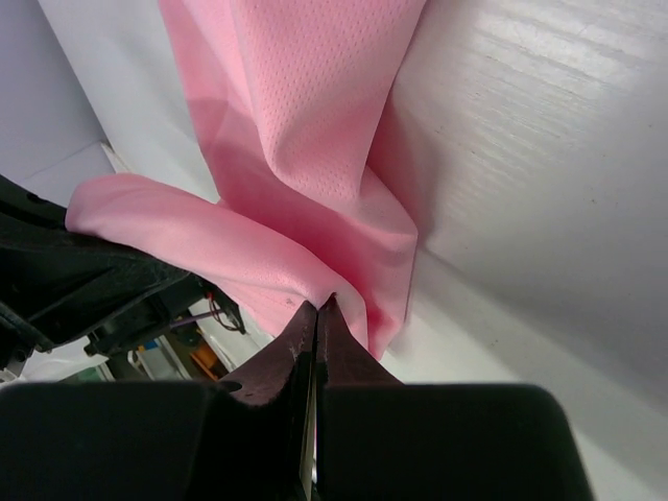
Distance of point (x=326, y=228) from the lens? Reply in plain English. In this image, the depth of point (x=326, y=228) is roughly 175mm.
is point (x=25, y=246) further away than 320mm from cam no
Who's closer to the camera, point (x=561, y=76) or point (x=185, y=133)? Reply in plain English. Between point (x=185, y=133) and point (x=561, y=76), the nearer to the camera turns out to be point (x=561, y=76).
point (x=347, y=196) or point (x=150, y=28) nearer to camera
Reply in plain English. Point (x=347, y=196) and point (x=150, y=28) differ in depth, and the closer of them is point (x=347, y=196).
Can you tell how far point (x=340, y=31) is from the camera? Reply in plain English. In this image, the depth of point (x=340, y=31) is roughly 100mm.
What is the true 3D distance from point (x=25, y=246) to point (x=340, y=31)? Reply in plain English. The Euclidean distance from point (x=25, y=246) to point (x=340, y=31) measures 177mm.
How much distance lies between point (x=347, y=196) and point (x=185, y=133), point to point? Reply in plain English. The distance from point (x=347, y=196) to point (x=185, y=133) is 207mm.
